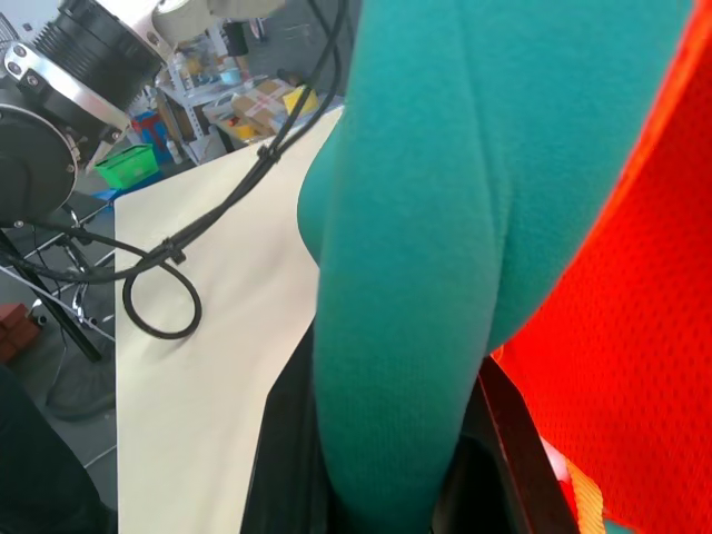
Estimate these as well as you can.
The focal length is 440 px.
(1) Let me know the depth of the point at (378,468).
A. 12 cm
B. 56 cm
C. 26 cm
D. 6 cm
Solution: D
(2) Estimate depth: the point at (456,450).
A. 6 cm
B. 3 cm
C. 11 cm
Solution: A
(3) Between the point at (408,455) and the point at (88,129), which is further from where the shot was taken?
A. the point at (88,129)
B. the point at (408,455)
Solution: A
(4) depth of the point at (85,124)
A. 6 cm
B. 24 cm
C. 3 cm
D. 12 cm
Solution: B
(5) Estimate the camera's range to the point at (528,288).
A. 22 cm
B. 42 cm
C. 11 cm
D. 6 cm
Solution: D
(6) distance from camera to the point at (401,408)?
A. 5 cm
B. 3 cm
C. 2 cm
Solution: A
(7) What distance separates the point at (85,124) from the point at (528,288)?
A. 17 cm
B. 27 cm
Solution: B
